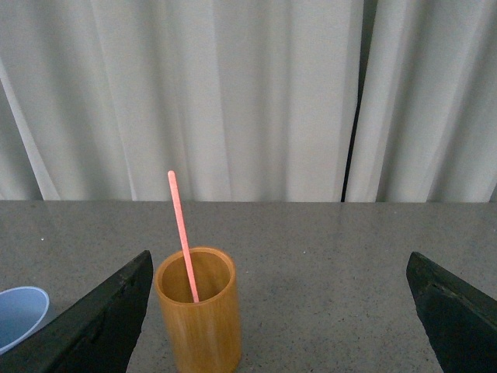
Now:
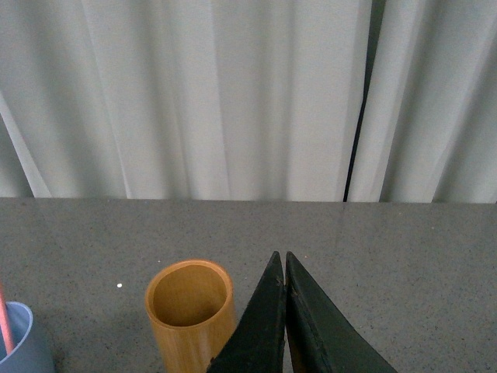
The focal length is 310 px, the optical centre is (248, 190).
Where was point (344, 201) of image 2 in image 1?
[342, 201]
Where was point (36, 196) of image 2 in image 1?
[45, 199]
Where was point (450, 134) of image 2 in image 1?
[440, 135]
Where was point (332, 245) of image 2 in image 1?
[330, 242]
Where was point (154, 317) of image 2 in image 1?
[163, 295]
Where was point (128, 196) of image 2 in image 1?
[134, 199]
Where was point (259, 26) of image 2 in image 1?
[258, 35]
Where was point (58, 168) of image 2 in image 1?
[67, 171]
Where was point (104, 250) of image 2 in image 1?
[111, 248]
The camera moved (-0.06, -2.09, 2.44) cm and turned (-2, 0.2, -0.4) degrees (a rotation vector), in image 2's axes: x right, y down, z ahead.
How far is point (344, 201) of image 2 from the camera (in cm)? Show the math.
Same point in image 1: (342, 201)
Lens distortion: small
Corrected for the turn = (342, 201) rotated by (2, -0.2, 0.4) degrees = (341, 191)
Parallax in y = 191 − 201 = -10 px
Pixels from centre = 191 − 190 = 1 px
Depth = (focal length × move down − pixels from centre × move ahead) ÷ parallax = (310 × (-2.09) − 1 × 2.44) ÷ (-10) = (-647.9 − 2.44) ÷ (-10) = -650.34 ÷ (-10) = 65.0 cm
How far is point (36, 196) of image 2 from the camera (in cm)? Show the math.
Same point in image 1: (45, 199)
Lens distortion: small
Corrected for the turn = (45, 199) rotated by (2, -0.2, 0.4) degrees = (43, 187)
Parallax in y = 187 − 196 = -9 px, too small to triangulate
Depth ≈ 64.7 cm
